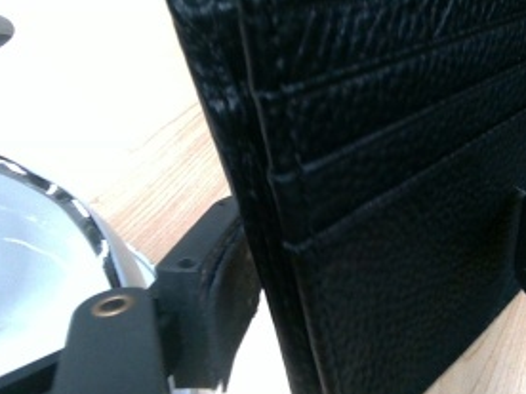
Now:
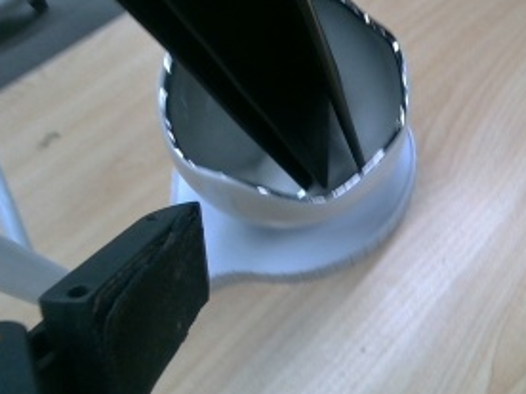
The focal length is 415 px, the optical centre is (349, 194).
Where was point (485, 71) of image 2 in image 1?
hidden
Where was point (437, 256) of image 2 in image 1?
out of view
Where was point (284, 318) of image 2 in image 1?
out of view
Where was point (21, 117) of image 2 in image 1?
out of view
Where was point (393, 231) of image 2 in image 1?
out of view
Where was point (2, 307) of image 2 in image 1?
out of view
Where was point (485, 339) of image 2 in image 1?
out of view
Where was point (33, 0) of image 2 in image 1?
out of view
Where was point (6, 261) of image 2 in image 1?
out of view
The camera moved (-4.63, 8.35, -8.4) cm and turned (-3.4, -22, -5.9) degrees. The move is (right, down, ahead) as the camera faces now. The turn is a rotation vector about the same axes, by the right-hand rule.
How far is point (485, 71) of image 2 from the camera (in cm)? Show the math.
Same point in image 1: hidden, so can't triangulate
Depth ≈ 32.7 cm
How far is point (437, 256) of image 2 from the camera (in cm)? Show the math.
Same point in image 1: out of view, so can't triangulate
Depth ≈ 25.1 cm
